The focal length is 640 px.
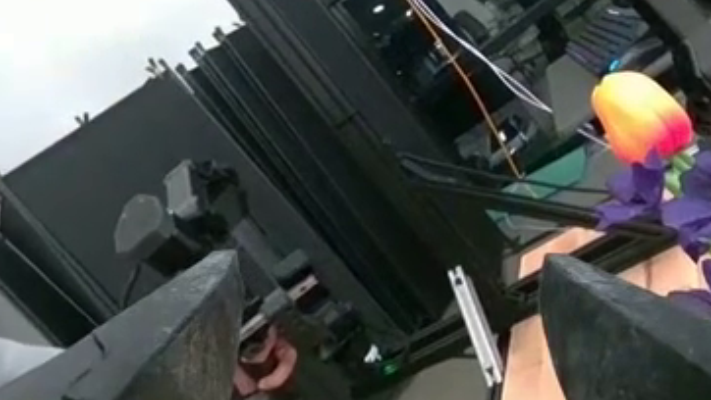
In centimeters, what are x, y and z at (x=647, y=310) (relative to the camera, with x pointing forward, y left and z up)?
(8.3, -3.7, -1.4)

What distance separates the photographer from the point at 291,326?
481 mm

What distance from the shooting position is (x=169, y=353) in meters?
0.07

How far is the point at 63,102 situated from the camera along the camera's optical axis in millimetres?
2756

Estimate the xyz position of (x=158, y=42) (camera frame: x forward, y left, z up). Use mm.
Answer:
(2915, 920, 737)

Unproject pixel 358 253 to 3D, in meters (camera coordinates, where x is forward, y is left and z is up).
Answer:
(3.000, -0.012, -0.249)

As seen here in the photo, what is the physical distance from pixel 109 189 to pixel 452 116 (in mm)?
2033

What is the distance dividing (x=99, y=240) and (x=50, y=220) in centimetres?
18.5

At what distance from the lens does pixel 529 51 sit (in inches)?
141.51

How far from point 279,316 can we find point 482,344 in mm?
384

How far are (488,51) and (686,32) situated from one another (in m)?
3.07

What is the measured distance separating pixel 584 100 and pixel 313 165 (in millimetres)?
1821

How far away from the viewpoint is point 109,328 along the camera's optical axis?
0.252ft

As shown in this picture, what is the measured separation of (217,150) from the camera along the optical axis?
271.3cm

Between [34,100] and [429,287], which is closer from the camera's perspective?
[34,100]

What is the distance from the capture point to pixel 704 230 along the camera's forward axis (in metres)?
0.16

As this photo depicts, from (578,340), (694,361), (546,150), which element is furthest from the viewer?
(546,150)

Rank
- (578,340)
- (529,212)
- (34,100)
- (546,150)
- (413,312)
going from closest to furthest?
(578,340), (529,212), (34,100), (413,312), (546,150)

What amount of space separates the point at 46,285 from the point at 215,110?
1084mm

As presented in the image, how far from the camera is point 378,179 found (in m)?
0.81

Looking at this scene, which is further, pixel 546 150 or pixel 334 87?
pixel 546 150

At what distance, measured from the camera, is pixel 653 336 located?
0.08 m
